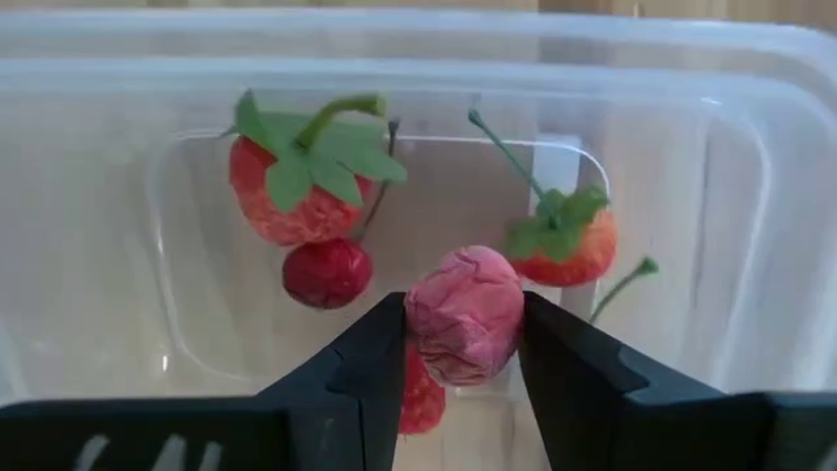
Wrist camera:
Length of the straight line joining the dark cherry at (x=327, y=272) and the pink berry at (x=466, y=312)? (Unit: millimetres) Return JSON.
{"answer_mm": 40}
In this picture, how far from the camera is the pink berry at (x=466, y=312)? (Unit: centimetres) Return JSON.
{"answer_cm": 9.0}
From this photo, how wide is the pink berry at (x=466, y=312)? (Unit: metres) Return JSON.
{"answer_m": 0.028}
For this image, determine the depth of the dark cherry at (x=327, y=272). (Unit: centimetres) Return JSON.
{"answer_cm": 10.9}
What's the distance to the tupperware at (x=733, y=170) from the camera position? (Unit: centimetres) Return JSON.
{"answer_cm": 12.3}
